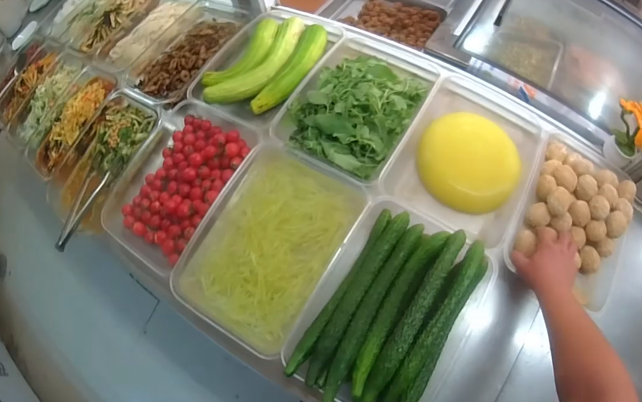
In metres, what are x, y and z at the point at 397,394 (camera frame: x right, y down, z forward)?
(0.119, 0.311, 0.515)

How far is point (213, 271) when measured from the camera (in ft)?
2.121

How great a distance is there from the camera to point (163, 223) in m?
0.699

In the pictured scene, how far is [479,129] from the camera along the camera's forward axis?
738mm

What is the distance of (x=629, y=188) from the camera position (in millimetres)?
576

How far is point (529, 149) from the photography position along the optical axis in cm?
67.7

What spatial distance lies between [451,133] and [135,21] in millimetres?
1054

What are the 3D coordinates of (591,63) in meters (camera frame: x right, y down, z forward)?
(0.981, -0.540, 1.001)

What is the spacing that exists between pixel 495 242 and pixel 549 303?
206 mm

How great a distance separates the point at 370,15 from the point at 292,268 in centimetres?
76.1

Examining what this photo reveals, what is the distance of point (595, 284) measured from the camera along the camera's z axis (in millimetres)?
575

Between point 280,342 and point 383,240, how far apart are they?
0.252 metres

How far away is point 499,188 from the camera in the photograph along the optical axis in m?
0.669

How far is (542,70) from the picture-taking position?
0.919 m

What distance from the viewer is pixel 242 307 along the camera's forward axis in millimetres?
617

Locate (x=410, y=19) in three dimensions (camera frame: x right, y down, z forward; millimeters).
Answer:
(247, -533, 942)

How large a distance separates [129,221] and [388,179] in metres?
0.567

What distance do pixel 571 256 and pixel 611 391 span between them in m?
0.302
